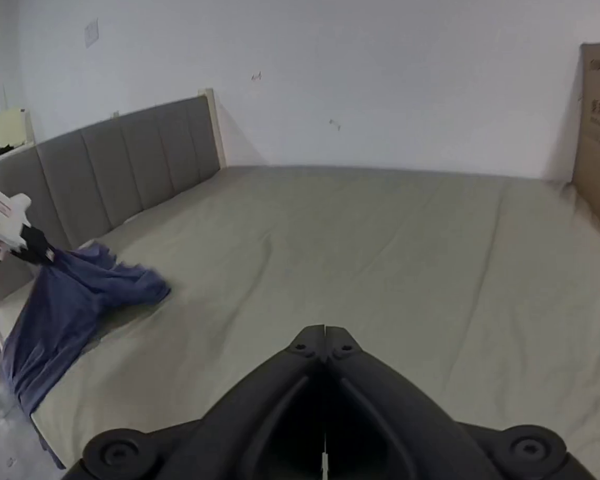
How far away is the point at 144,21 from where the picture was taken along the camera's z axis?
1.192 m

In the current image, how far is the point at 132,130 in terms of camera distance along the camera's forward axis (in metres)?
0.912

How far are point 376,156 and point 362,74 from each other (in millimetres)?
314

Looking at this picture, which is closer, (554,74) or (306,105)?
(554,74)

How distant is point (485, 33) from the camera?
0.668 m

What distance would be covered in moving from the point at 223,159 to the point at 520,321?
1353 millimetres

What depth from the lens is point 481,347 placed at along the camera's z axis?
0.356m

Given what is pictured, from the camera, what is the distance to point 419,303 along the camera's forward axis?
1.499ft

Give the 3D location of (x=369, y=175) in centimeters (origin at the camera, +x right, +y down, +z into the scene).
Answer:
(24.6, -22.5, 101.0)

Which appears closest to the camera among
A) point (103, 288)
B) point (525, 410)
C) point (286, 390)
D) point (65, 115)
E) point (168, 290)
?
point (286, 390)

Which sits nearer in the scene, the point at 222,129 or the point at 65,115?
the point at 222,129

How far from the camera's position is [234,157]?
137.4 centimetres

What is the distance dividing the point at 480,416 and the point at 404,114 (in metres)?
0.952

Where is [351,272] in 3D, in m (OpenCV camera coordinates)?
(0.096, 0.063, 0.557)

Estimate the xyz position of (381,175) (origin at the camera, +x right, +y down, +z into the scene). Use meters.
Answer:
(0.284, -0.223, 0.996)

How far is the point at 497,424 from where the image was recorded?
0.257 m

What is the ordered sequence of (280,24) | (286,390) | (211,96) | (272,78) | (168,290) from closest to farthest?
(286,390) → (168,290) → (280,24) → (272,78) → (211,96)

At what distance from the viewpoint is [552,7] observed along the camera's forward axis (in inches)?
19.72

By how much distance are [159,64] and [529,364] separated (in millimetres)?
1822

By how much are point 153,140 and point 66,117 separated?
200.8cm

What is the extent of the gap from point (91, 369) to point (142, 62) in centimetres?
162.6

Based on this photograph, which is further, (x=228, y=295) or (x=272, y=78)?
(x=272, y=78)

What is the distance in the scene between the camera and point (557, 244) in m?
0.499
